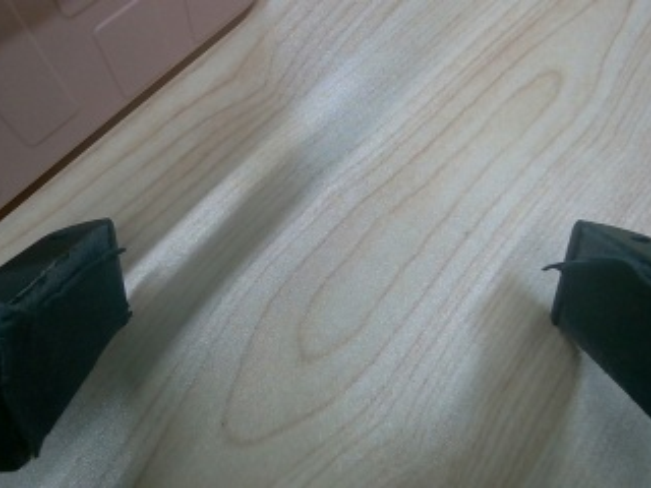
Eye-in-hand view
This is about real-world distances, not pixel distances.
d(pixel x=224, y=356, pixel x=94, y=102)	6.6 cm
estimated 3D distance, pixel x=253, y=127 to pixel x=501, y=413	8.8 cm
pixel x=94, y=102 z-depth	10.1 cm
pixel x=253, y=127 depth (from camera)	11.4 cm
